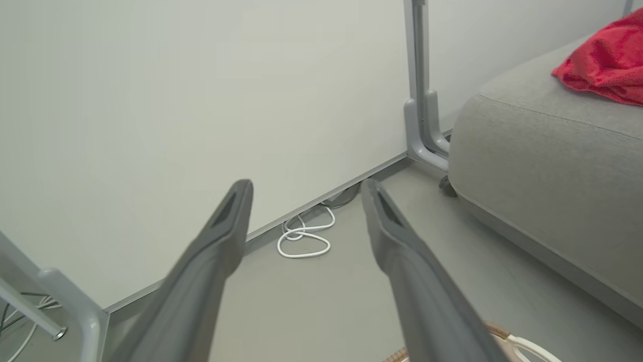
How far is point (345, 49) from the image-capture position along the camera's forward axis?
0.649m

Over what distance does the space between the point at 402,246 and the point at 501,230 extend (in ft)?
2.083

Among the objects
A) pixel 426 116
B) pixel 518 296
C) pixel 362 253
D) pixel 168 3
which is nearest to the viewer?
pixel 168 3

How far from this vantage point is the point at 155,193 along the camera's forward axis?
59.7 cm

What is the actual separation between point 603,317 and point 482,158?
0.341 m

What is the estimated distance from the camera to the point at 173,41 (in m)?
0.491

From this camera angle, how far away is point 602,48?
37.3 cm

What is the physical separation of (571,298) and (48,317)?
128.9cm

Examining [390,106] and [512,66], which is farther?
[512,66]

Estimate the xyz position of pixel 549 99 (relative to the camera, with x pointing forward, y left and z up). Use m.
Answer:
(0.435, -0.358, 0.128)

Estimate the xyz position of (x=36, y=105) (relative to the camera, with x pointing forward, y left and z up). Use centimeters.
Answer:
(44.1, 47.7, 12.6)

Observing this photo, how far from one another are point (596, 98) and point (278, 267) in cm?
70.5

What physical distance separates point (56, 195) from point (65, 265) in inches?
6.65

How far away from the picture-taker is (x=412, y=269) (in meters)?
0.070

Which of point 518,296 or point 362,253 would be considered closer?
point 518,296

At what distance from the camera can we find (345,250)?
0.744m

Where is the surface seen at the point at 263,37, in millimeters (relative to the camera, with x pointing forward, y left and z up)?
(556, 118, 291)

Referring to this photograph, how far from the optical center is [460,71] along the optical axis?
0.846 m

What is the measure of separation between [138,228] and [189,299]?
26.30 inches

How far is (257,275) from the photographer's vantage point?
0.739m

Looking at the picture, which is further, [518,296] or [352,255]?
[352,255]

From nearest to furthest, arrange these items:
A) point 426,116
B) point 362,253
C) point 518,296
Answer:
point 518,296, point 362,253, point 426,116

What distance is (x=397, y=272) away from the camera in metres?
0.075
